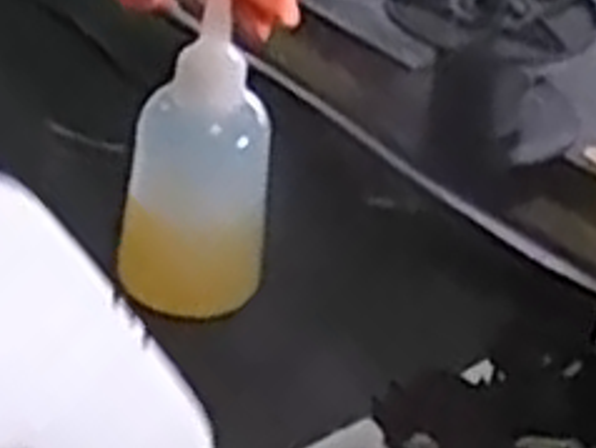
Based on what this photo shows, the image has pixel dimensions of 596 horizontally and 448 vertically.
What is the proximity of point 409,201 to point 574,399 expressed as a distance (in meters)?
0.190

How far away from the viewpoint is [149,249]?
677mm

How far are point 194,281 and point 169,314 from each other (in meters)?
0.020

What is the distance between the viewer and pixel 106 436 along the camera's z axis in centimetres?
43.0

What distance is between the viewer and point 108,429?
43.0 centimetres

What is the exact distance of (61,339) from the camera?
1.279 ft

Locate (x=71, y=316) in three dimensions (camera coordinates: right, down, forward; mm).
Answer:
(-60, 24, 388)

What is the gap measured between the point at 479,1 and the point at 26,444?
0.369 m

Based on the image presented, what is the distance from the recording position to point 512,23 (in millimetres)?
681

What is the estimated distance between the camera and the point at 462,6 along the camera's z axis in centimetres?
68.8

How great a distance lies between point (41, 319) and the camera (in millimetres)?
378

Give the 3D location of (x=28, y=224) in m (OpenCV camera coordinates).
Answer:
(-0.065, 0.000, 0.356)

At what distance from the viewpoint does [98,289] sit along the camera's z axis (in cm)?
39.3

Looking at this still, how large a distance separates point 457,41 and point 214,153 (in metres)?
0.122

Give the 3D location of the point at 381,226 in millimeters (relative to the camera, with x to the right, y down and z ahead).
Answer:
(42, 1, 745)

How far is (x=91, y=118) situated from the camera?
0.886 metres

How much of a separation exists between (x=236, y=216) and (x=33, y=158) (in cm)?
23.9
